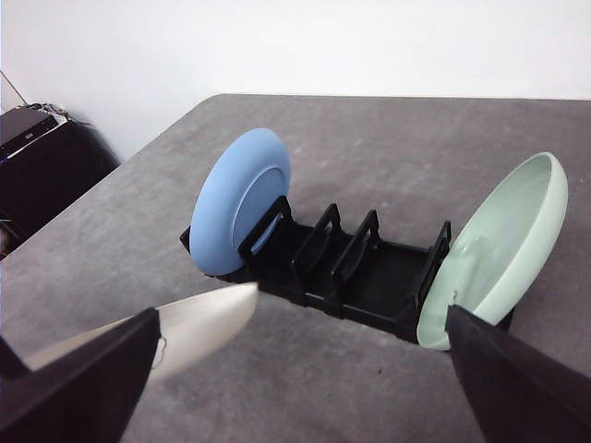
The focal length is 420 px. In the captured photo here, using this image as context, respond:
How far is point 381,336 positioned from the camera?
0.451 metres

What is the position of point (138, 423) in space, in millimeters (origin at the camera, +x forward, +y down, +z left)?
(458, 222, 181)

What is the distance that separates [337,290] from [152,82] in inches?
41.00

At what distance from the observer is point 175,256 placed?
0.660 meters

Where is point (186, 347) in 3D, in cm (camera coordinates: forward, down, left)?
(36.3, 11.0, 10.1)

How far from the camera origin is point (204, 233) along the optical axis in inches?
17.94

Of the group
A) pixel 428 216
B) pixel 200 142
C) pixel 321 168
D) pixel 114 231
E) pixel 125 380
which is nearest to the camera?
pixel 125 380

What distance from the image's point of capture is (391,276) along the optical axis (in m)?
0.499

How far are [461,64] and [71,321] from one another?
29.16 inches

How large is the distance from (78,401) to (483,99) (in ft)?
2.519

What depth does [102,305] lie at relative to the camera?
625 mm

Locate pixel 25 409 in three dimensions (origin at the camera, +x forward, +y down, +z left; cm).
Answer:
(7.1, 3.2, 4.7)

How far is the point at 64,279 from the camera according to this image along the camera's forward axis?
0.701m

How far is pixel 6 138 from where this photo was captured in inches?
60.35

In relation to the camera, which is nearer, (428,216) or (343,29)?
(428,216)

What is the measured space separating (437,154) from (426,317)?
312 millimetres

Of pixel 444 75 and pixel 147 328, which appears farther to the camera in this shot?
pixel 444 75

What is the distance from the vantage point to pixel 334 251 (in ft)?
1.796

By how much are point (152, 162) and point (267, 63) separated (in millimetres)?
340

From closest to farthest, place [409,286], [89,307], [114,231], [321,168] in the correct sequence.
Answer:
1. [409,286]
2. [89,307]
3. [321,168]
4. [114,231]

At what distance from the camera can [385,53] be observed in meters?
0.773

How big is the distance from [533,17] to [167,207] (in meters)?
0.663

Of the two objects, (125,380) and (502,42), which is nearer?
(125,380)
